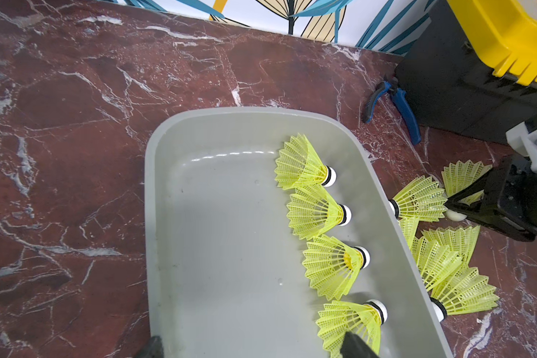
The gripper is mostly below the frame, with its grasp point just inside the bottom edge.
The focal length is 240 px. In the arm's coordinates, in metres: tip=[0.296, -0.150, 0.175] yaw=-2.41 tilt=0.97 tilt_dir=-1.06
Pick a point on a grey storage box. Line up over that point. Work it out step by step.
Grey storage box: at (225, 254)
Where the gripper would land: (201, 340)
Offset right in the image ≈ 0.018 m
Offset up in the image ≈ 0.080 m
Image right, in the arm's axes = (cos(yaw), sin(yaw)) = (cos(-2.41), sin(-2.41)) = (-0.744, -0.668)
Image up, in the arm's axes = (-sin(yaw), cos(yaw)) = (0.668, -0.744)
Move = offset right · image right + offset up · image up = 0.018 · (-0.744, -0.668) + 0.080 · (0.668, -0.744) = (0.040, -0.072) m
Goal = tip + move = (0.296, -0.150) + (0.040, -0.072) = (0.336, -0.222) m
Length of the move = √(0.040² + (-0.072)²) = 0.082 m
Lined up to begin with (within 0.02 m)? 0.082 ≥ 0.02, so no
